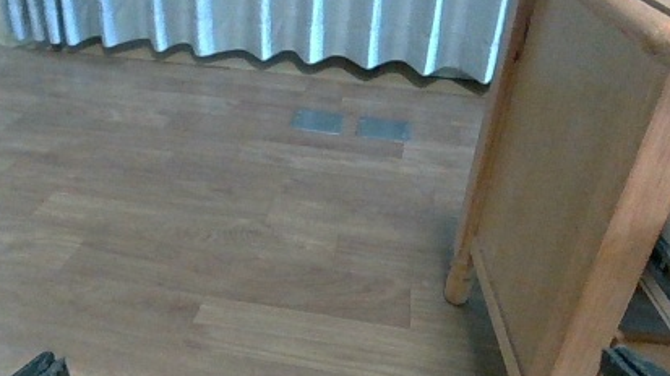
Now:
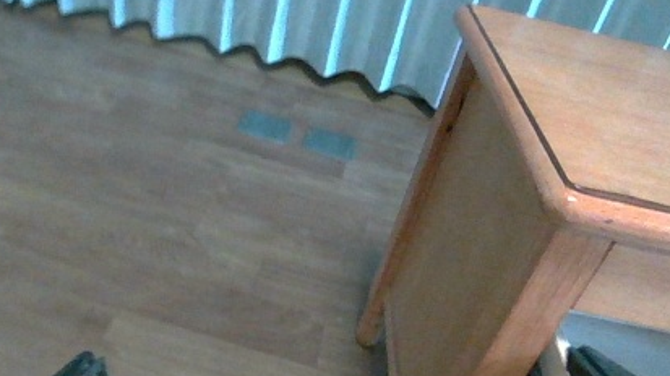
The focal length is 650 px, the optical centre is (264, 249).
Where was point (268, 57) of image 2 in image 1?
[310, 59]
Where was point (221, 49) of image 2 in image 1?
[263, 57]
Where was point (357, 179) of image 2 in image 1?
[418, 157]
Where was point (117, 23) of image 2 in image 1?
[160, 48]
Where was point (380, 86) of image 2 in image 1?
[425, 71]
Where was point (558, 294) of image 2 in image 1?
out of view
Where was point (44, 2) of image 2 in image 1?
[89, 39]
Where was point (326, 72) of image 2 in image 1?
[369, 64]
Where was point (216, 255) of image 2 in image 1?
[291, 238]
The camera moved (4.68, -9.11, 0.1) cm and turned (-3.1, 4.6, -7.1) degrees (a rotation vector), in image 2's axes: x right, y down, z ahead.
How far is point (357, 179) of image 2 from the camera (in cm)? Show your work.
Match in image 1: (418, 157)
Lens distortion: small
Without the rotation = (418, 157) rotated by (3.1, -4.6, 7.1) degrees = (377, 139)
Disparity in y = 139 − 179 = -40 px
Pixels from centre = 139 − 249 = -110 px
Depth = (focal length × move down − pixels from centre × move ahead) / disparity = (650 × (-9.11) − (-110) × 0.1) / (-40) = (-5921.5 − (-11)) / (-40) = -5910.5 / (-40) = 147.8 cm
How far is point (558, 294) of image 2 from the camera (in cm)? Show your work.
Match in image 1: out of view, so can't triangulate
Depth by eye ≈ 44.2 cm
